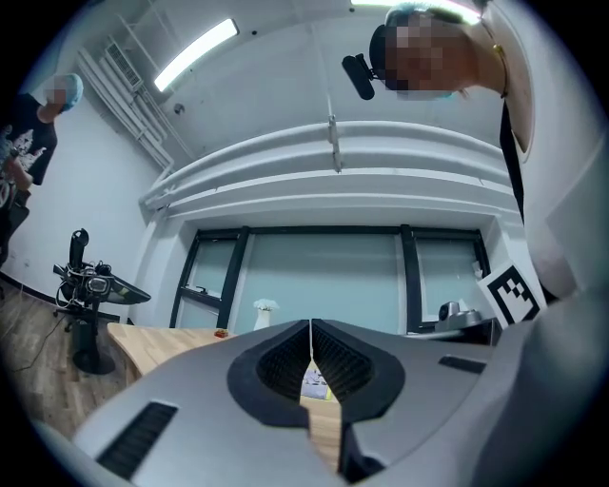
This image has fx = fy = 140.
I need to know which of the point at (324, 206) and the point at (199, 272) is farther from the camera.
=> the point at (199, 272)
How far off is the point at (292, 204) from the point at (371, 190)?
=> roughly 0.68 meters
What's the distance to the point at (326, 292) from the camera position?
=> roughly 1.16 meters
